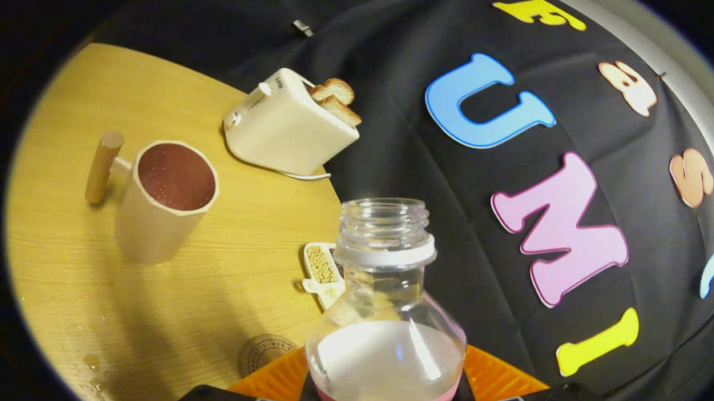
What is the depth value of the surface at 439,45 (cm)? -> 66.1 centimeters
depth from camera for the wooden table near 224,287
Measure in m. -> 0.253 meters
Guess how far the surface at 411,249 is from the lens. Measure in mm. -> 81 millimeters
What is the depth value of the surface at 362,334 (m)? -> 0.080 meters
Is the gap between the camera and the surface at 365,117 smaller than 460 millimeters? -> no
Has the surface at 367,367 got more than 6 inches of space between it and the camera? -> no
